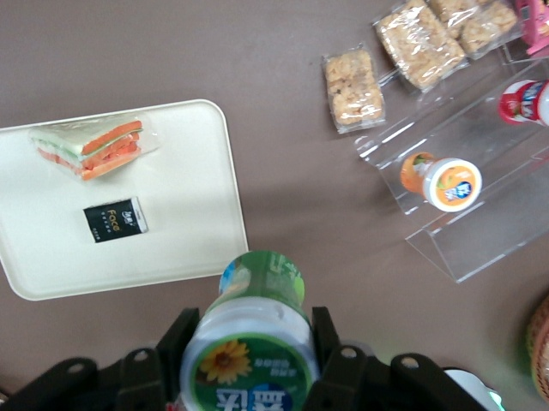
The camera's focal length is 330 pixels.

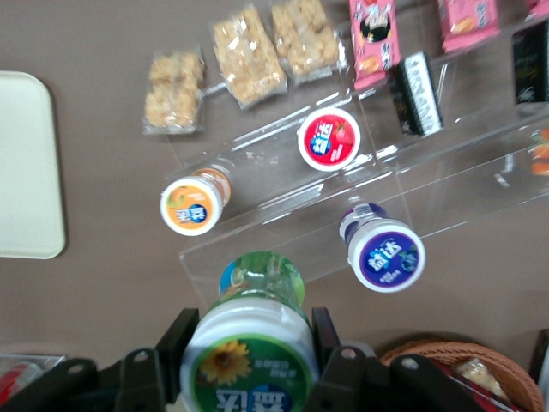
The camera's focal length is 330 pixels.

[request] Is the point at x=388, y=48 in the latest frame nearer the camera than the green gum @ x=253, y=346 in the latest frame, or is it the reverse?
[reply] green gum @ x=253, y=346 in the latest frame
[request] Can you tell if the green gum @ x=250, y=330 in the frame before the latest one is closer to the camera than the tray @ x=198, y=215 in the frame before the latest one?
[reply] yes
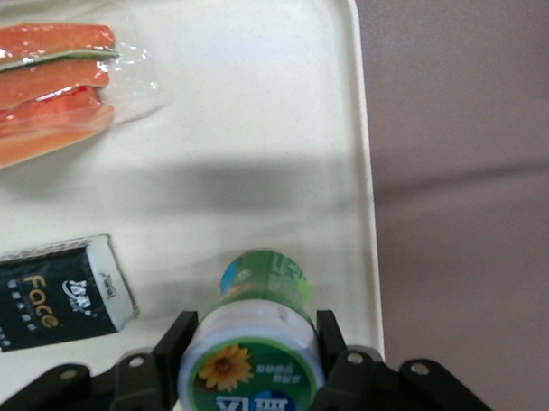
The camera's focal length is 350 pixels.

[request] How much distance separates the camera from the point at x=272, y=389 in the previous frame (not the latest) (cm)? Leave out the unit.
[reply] 12.2
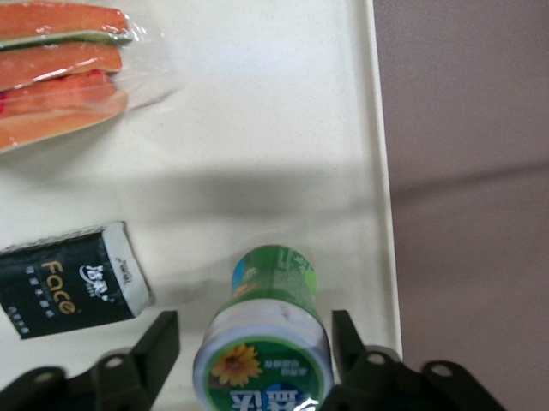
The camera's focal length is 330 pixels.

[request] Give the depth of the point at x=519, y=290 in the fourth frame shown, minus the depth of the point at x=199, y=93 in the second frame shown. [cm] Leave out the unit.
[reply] -22.0
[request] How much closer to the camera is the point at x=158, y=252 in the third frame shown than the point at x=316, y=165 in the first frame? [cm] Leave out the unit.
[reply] 29.0
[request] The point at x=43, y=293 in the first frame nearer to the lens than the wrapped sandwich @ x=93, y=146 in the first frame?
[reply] no
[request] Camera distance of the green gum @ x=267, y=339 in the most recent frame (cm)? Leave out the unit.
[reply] 11.9
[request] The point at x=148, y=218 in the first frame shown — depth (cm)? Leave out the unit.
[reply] 50.8
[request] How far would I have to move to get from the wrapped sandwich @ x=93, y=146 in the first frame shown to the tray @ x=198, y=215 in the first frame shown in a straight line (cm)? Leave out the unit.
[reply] 17.4
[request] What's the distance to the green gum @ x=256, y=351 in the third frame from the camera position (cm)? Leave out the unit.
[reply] 12.0
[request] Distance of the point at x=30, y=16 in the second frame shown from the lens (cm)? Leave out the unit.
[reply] 43.4
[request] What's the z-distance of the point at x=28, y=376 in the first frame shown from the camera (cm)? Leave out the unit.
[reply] 57.2
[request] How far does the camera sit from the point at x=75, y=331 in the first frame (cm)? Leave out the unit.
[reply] 55.5
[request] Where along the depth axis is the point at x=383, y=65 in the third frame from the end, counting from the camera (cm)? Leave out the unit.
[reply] 37.3
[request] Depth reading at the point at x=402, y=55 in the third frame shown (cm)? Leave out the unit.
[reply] 17.6
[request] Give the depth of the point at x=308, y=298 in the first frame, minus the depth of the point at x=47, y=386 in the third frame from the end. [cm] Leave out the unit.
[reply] 46.7
